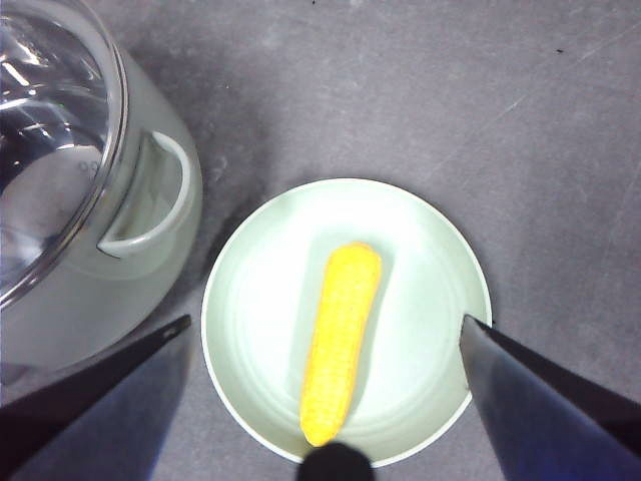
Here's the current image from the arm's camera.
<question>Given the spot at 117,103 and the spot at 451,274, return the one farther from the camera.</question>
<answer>The spot at 451,274</answer>
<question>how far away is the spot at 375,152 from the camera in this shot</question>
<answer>0.380 m</answer>
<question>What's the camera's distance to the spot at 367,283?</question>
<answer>0.308 m</answer>
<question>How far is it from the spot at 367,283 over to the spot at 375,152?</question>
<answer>0.126 m</answer>
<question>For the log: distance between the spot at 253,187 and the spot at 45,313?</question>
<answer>0.183 m</answer>
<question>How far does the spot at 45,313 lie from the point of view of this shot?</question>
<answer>0.240 m</answer>
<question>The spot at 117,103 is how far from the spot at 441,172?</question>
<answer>0.241 m</answer>
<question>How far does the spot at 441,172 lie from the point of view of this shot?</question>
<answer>0.369 m</answer>
